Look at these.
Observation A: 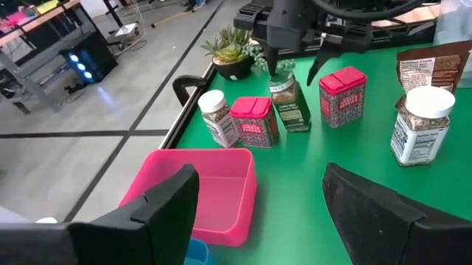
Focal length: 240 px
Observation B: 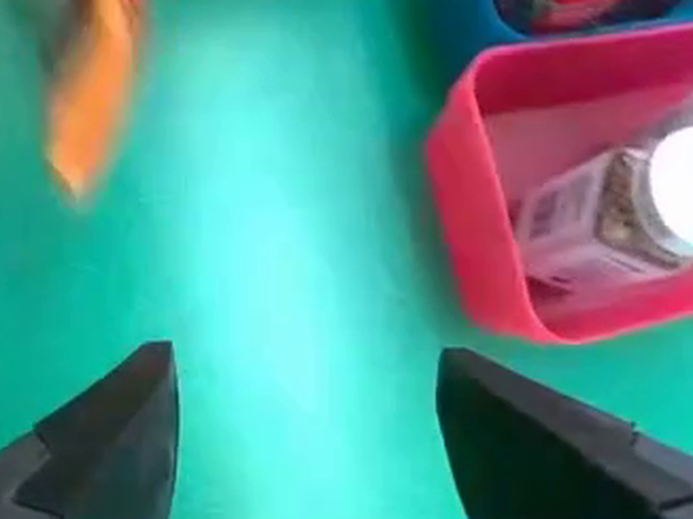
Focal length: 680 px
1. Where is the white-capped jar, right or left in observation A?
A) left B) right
B
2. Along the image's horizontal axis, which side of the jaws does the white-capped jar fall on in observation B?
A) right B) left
A
